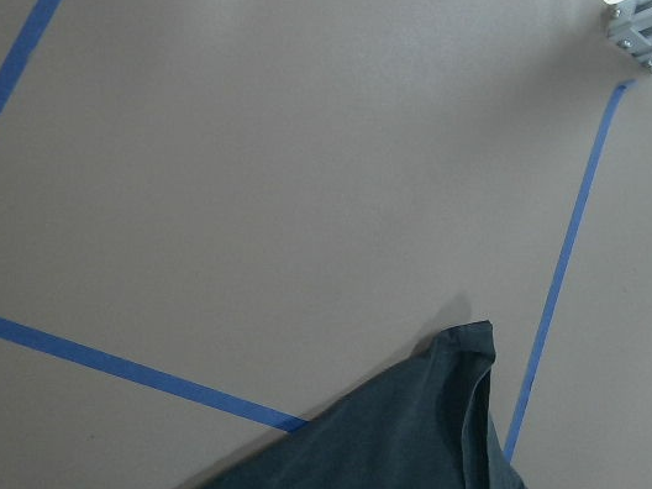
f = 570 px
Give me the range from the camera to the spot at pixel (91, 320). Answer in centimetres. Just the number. 31.6
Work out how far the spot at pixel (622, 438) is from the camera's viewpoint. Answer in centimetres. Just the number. 46.7
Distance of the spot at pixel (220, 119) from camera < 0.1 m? no
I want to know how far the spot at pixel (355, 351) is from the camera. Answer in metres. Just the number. 0.375
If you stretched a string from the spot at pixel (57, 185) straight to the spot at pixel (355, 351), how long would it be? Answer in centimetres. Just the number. 20.4
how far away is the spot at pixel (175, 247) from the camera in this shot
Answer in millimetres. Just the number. 335
